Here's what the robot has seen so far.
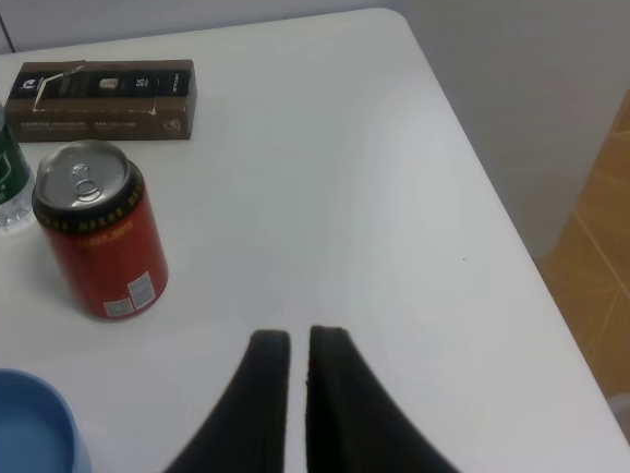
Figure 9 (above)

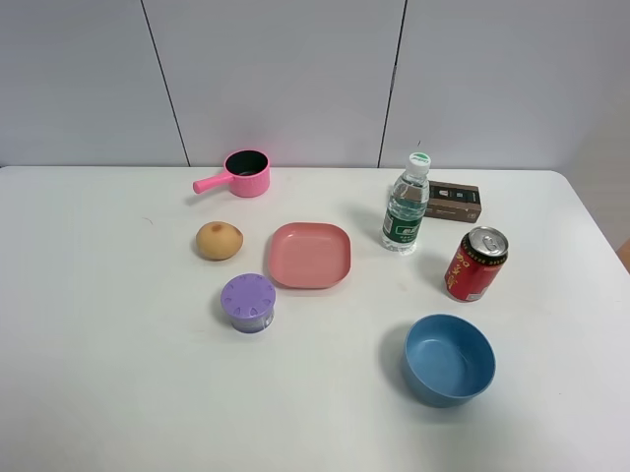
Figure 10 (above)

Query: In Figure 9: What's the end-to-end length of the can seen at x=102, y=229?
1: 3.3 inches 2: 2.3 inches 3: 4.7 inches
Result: 3
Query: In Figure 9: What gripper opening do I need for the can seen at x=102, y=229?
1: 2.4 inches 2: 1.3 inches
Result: 1
